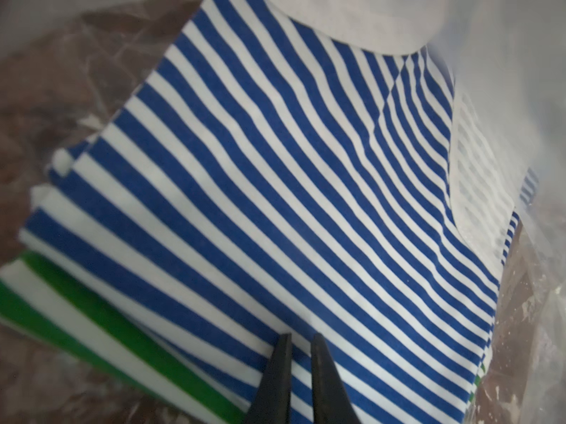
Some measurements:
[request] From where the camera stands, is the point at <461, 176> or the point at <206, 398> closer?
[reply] The point at <206, 398>.
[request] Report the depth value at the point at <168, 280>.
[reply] 7.7 centimetres.
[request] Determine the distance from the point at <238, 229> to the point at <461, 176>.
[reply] 14.5 centimetres.
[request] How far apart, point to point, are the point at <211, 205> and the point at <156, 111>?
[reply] 3.2 centimetres.
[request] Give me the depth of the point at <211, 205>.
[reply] 8.3 centimetres.
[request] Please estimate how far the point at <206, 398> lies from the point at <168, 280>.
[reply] 3.9 centimetres.
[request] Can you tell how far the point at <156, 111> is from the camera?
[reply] 7.7 centimetres.
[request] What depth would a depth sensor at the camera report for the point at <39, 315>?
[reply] 6.6 centimetres.
